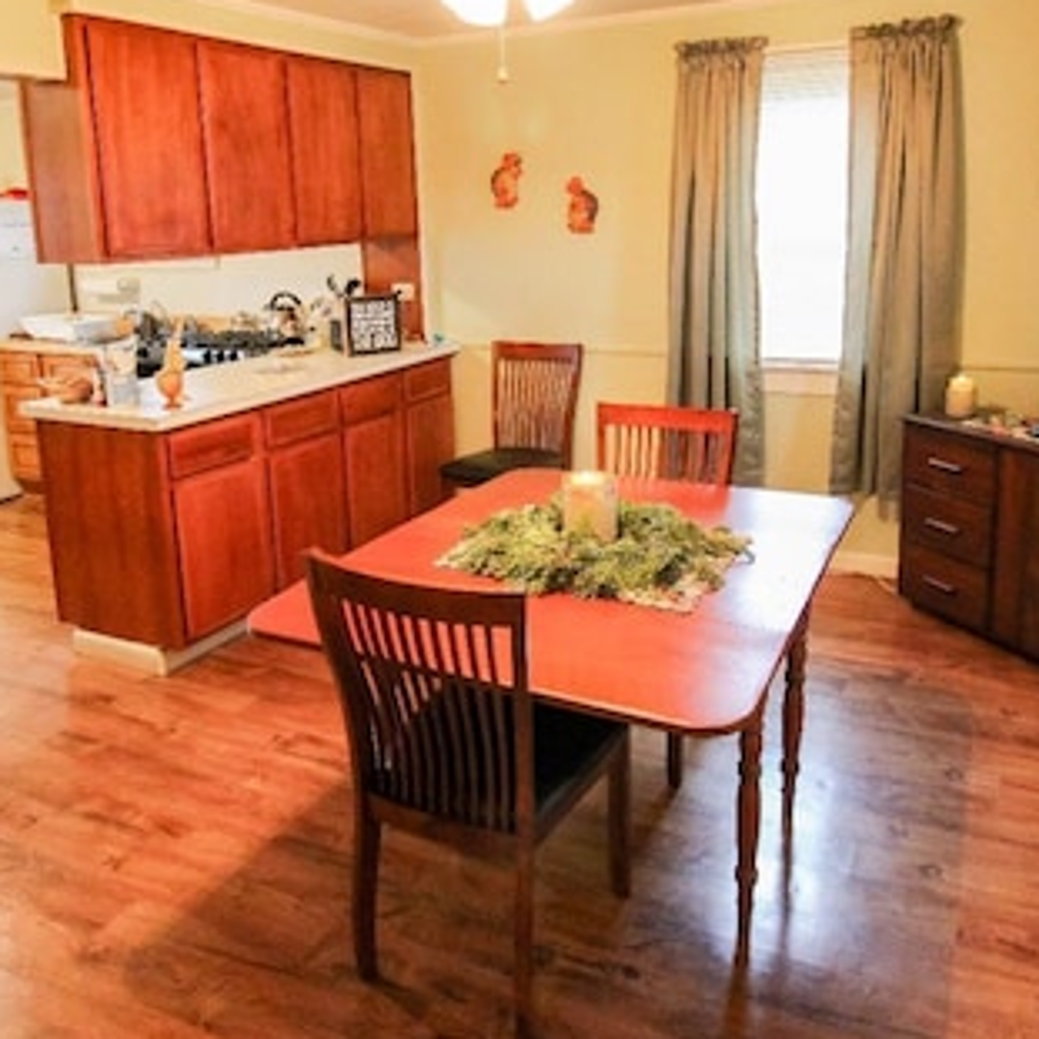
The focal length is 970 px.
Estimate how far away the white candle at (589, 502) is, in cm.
222.9
